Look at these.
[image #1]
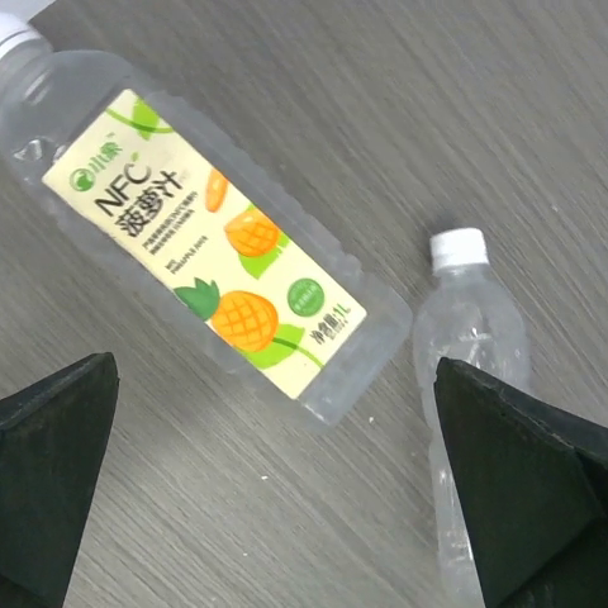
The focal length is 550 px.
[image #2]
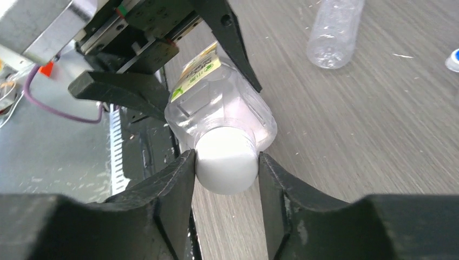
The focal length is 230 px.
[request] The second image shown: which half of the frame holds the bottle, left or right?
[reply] right
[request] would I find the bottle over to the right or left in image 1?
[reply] left
